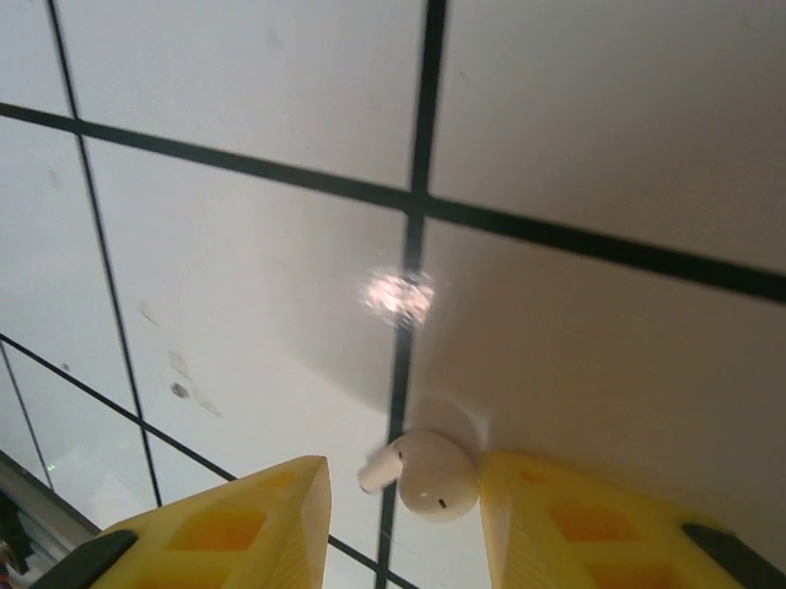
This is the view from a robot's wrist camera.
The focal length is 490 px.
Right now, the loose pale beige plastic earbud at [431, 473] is 0.006 metres from the gripper tips.
